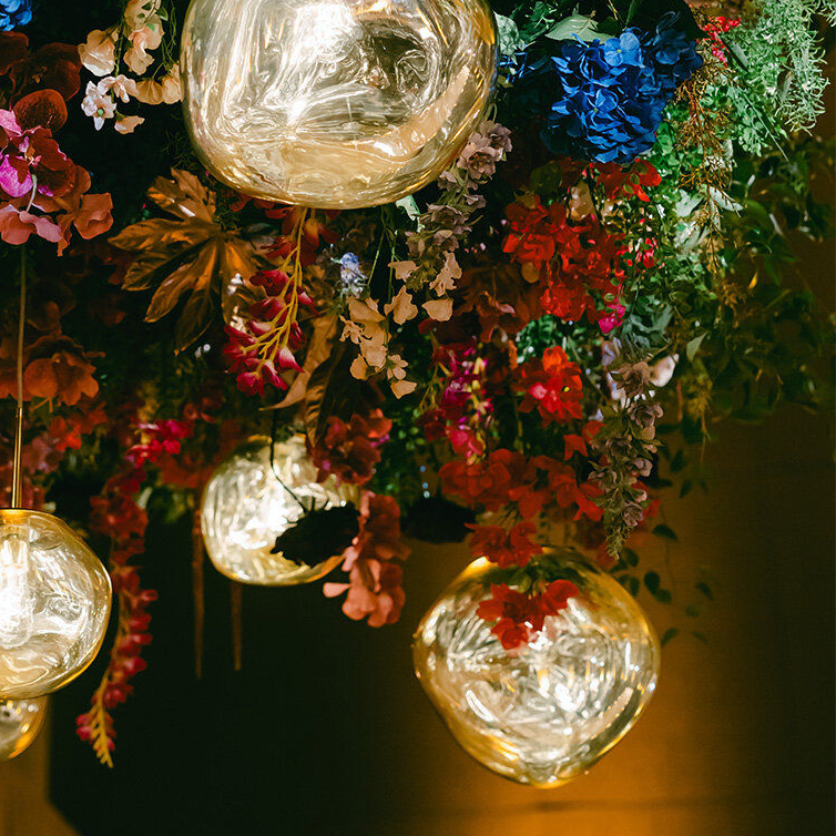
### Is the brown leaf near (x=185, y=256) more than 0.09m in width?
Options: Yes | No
Yes

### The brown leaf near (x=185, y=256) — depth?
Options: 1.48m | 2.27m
2.27m

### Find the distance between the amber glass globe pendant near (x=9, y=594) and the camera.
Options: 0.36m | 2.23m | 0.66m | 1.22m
2.23m

